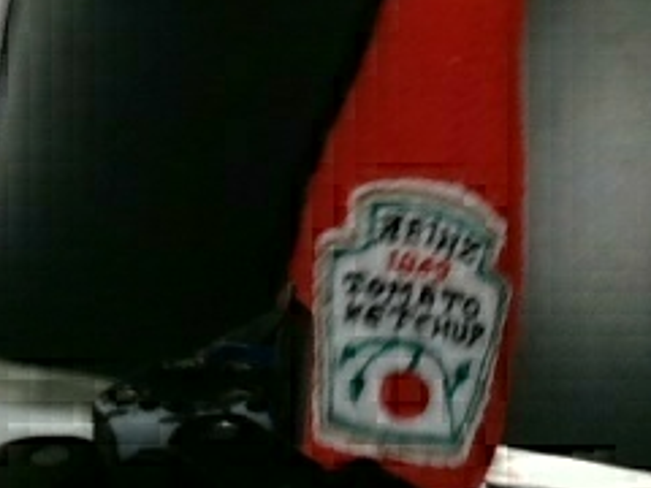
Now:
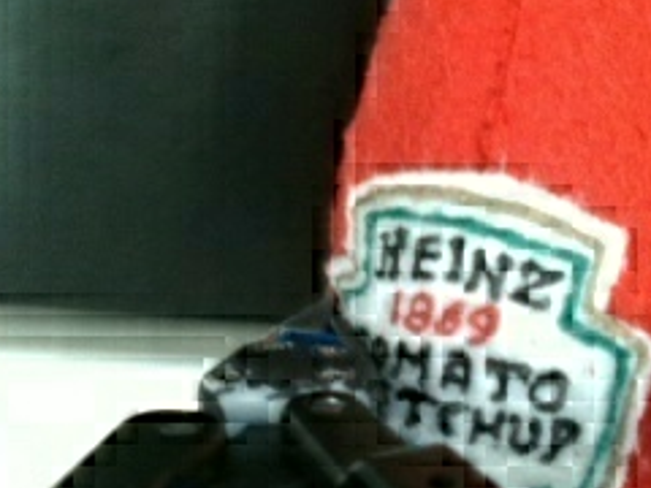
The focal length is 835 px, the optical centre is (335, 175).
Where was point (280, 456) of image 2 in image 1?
on the gripper
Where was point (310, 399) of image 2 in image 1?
on the gripper
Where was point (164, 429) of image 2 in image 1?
on the gripper
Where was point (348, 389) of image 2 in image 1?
on the gripper
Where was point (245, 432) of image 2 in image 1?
on the gripper
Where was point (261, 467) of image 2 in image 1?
on the gripper
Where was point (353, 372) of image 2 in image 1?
on the gripper
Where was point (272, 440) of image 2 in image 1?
on the gripper
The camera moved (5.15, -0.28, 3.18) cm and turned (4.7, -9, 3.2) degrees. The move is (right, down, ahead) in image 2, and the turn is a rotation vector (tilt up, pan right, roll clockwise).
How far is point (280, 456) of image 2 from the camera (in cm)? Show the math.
Same point in image 1: it moves with the camera, so can't triangulate
Estimated depth ≈ 10.6 cm
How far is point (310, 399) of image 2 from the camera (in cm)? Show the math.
Same point in image 1: it moves with the camera, so can't triangulate
Estimated depth ≈ 11.0 cm
